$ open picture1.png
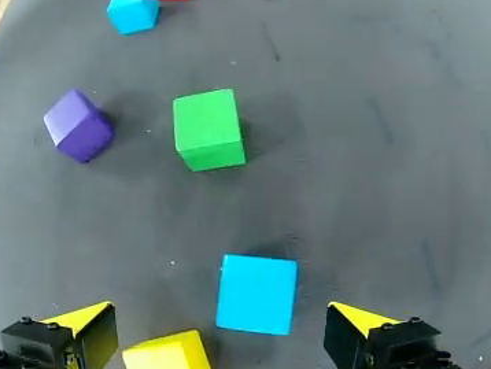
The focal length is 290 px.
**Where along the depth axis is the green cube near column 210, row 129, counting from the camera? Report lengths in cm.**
Around 13.1 centimeters.

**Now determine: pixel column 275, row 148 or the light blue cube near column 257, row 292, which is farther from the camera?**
Pixel column 275, row 148.

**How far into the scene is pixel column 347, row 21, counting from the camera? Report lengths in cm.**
Around 18.4 centimeters.

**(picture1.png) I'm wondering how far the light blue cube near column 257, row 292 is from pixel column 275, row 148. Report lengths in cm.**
Around 8.0 centimeters.

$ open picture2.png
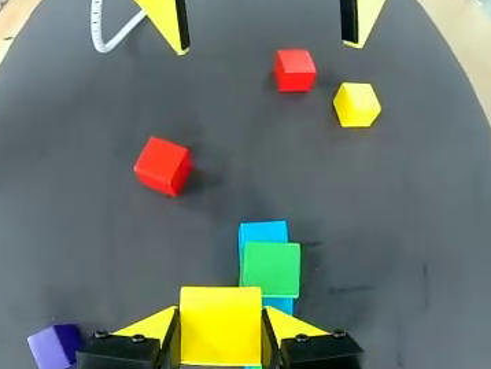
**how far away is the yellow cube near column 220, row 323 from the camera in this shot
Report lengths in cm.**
Around 9.4 centimeters.

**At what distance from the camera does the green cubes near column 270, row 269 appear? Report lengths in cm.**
Around 14.6 centimeters.

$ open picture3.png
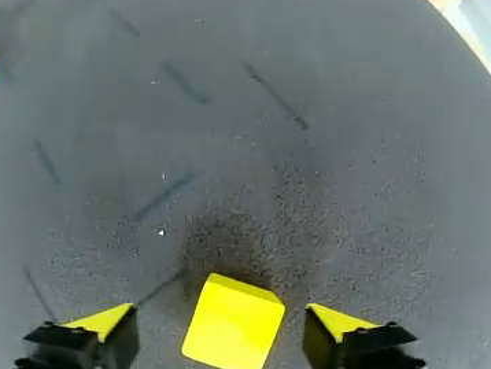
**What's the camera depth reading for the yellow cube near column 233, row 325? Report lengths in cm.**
Around 9.1 centimeters.

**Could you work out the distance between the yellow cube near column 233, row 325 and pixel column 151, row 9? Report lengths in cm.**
Around 18.0 centimeters.

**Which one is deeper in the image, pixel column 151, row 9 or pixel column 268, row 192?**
Pixel column 151, row 9.

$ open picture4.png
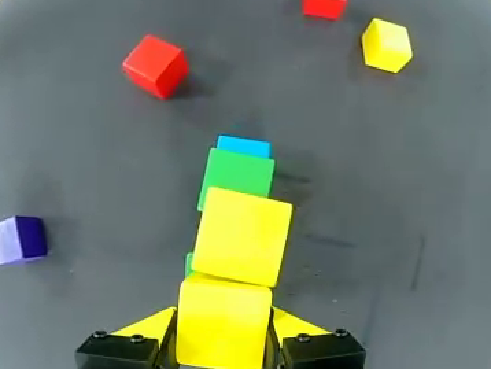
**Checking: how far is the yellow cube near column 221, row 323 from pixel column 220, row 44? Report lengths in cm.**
Around 19.6 centimeters.

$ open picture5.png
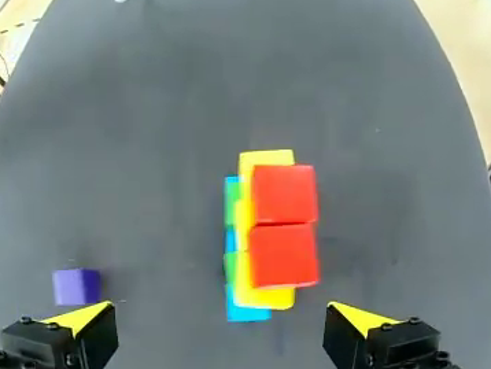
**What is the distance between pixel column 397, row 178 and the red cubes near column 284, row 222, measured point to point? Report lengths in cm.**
Around 20.0 centimeters.

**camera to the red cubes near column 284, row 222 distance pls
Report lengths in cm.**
Around 13.6 centimeters.

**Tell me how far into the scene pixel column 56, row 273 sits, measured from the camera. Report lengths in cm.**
Around 19.8 centimeters.

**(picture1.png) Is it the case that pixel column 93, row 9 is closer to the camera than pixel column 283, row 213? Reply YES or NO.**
NO.

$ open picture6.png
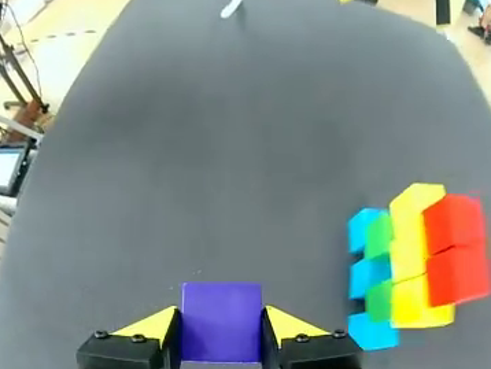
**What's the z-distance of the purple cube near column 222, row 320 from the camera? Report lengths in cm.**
Around 9.3 centimeters.

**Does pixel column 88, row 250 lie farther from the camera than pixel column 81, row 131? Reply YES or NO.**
NO.

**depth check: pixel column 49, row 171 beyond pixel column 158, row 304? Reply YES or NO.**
YES.

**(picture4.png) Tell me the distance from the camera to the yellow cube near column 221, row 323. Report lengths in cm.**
Around 8.1 centimeters.

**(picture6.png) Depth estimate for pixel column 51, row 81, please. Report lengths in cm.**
Around 137.9 centimeters.

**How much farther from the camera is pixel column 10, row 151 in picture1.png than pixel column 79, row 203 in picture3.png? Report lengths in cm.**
5.3 centimeters.

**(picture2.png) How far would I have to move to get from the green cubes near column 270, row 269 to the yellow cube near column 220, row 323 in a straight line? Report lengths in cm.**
Around 5.6 centimeters.

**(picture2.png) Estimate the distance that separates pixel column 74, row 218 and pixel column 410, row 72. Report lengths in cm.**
Around 39.5 centimeters.

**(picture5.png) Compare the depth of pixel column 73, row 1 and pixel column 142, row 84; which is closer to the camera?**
Pixel column 142, row 84.

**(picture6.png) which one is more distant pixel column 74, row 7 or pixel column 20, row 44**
Pixel column 74, row 7.

